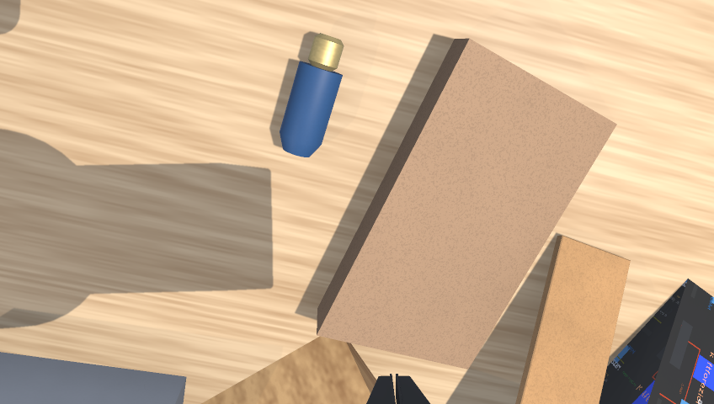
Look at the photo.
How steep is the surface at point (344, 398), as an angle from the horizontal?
39 deg
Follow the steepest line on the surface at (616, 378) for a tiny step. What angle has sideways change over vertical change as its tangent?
0 deg
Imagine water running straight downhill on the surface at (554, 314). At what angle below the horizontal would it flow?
25 deg
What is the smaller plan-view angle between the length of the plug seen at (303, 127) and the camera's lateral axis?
72 deg
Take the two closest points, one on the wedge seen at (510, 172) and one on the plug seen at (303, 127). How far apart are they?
3.5cm
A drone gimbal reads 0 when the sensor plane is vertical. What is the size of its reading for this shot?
73 deg
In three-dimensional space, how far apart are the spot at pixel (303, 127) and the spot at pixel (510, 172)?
9.9cm
